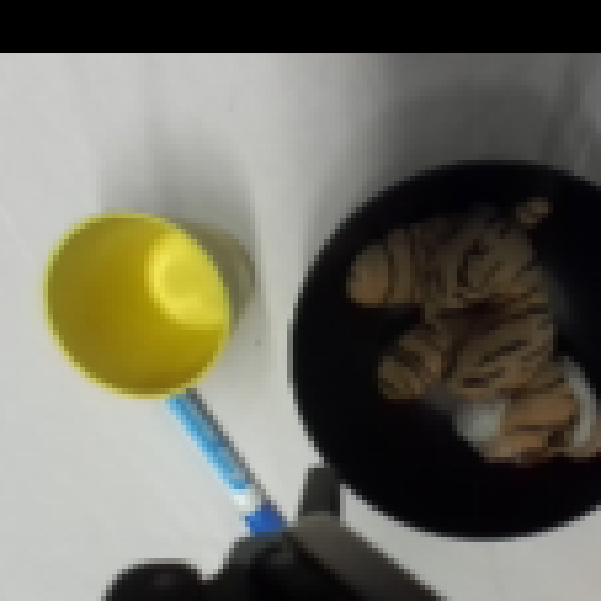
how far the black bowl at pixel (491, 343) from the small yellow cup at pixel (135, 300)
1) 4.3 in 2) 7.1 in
2
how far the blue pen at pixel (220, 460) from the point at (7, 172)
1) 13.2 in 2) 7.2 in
2
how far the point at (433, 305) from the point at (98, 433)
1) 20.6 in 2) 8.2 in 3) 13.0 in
2
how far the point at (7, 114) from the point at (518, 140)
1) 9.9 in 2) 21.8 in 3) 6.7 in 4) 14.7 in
1
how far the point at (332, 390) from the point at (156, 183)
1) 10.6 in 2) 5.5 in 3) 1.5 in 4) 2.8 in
2
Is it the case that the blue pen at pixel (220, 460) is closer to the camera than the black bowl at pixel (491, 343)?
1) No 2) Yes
1
